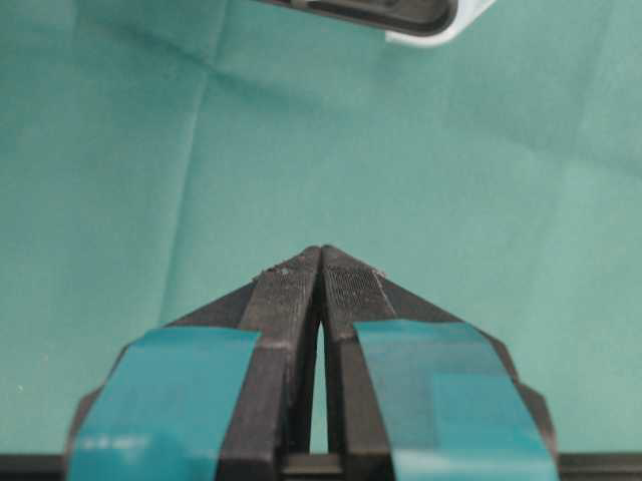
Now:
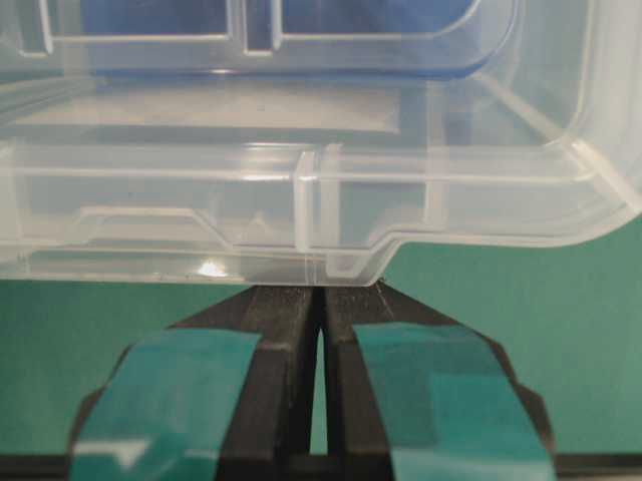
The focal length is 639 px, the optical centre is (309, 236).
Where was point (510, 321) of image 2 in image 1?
[426, 251]
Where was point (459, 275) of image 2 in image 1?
[388, 195]
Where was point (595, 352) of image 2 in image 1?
[500, 297]
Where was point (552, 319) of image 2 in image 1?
[465, 256]
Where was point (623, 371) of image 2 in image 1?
[522, 322]
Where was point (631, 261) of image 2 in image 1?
[547, 212]
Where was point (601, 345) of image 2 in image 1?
[506, 291]
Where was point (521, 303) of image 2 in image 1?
[440, 234]
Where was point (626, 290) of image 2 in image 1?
[538, 240]
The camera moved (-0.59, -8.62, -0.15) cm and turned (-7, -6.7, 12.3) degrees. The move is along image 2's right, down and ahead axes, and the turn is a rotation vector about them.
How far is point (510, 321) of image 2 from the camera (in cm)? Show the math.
Same point in image 1: (426, 251)
Lens distortion: small
Corrected for the turn = (426, 251) rotated by (7, 6.7, -12.3) degrees = (498, 138)
Disparity in y = 138 − 321 = -183 px
Pixels from centre = 138 − 236 = -98 px
Depth = (focal length × move down − pixels from centre × move ahead) / disparity = (639 × (-8.62) − (-98) × (-0.15)) / (-183) = (-5508.18 − 14.7) / (-183) = -5522.88 / (-183) = 30.2 cm
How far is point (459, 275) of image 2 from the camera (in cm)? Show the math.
Same point in image 1: (388, 195)
Lens distortion: small
Corrected for the turn = (388, 195) rotated by (7, 6.7, -12.3) degrees = (447, 90)
Disparity in y = 90 − 275 = -185 px
Pixels from centre = 90 − 236 = -146 px
Depth = (focal length × move down − pixels from centre × move ahead) / disparity = (639 × (-8.62) − (-146) × (-0.15)) / (-185) = (-5508.18 − 21.9) / (-185) = -5530.08 / (-185) = 29.9 cm
